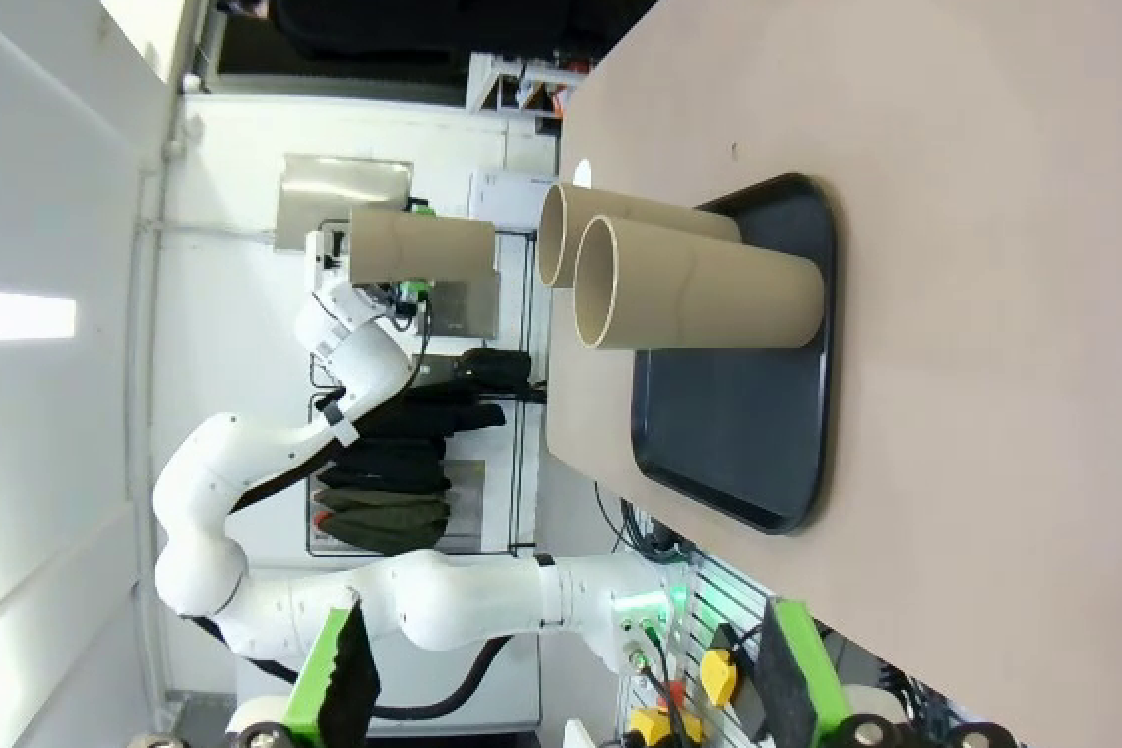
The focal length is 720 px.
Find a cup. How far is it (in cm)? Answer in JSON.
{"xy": [655, 287], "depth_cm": 42.0}
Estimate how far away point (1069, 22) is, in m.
0.25
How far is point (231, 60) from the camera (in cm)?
362.1
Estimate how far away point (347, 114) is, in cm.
388.4
